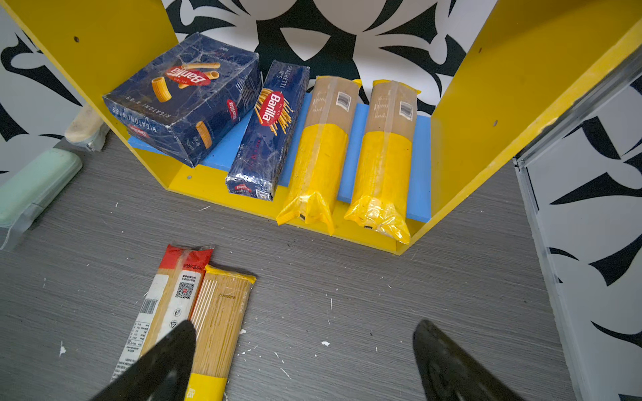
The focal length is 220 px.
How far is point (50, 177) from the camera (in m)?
0.460
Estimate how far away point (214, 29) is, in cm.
55.0
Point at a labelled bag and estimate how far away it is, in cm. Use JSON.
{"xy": [315, 181], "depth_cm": 28.3}
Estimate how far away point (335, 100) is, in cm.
37.3
